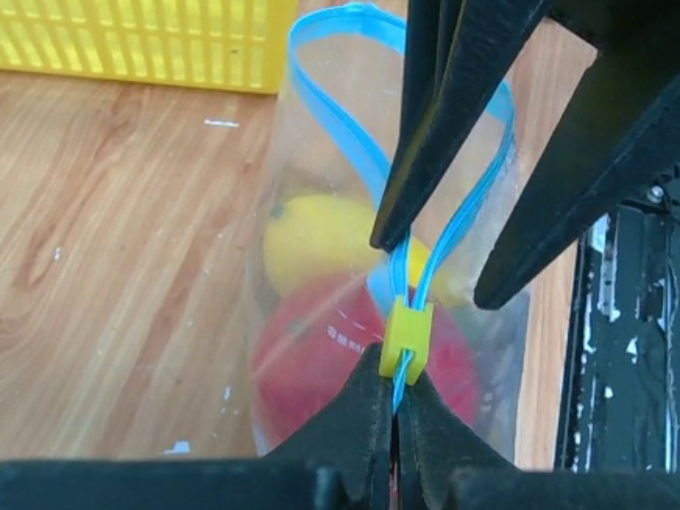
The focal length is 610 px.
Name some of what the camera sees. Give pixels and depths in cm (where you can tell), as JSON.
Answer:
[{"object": "yellow fruit", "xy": [312, 240]}, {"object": "red fruit", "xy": [342, 359]}, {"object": "blue zipper", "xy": [437, 240]}, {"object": "yellow slider", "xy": [406, 342], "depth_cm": 11.6}]

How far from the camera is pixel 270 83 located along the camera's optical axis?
1.608 ft

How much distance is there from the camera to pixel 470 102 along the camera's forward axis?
0.119 metres

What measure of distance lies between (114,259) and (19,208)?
7.8 centimetres

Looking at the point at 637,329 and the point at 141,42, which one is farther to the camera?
the point at 141,42

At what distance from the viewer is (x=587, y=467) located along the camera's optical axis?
14.70 inches

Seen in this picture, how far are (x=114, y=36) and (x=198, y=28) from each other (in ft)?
0.201

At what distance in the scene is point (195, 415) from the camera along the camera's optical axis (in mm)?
374

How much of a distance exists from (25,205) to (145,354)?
0.473 ft

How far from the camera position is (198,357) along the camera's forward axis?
1.290 ft

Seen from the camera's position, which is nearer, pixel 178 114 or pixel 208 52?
pixel 208 52

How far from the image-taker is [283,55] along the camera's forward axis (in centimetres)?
46.6

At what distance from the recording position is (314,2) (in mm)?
580

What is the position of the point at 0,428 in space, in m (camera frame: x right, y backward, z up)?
(-0.195, -0.363, -0.100)

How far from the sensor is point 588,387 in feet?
1.317

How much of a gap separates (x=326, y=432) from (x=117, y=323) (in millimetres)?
341

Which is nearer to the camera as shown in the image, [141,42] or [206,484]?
[206,484]

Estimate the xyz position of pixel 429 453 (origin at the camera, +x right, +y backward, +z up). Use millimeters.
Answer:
(12, -81, -27)
